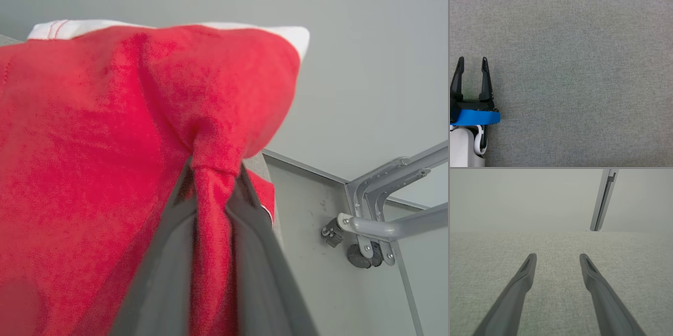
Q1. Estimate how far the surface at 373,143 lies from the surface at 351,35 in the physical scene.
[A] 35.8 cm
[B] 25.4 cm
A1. A

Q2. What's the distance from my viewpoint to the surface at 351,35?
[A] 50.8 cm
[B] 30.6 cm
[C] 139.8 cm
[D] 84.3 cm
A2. A

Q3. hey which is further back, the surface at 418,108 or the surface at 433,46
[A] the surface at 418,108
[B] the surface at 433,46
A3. A

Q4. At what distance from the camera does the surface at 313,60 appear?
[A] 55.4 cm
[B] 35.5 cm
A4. A

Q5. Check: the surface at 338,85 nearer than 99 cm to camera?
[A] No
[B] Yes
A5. B

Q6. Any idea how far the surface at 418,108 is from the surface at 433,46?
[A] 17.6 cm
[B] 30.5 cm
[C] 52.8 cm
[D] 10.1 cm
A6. A

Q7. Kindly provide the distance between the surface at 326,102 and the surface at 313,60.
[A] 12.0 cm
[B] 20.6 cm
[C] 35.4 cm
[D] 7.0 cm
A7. A

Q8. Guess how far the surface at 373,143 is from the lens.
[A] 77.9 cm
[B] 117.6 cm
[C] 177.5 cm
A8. A

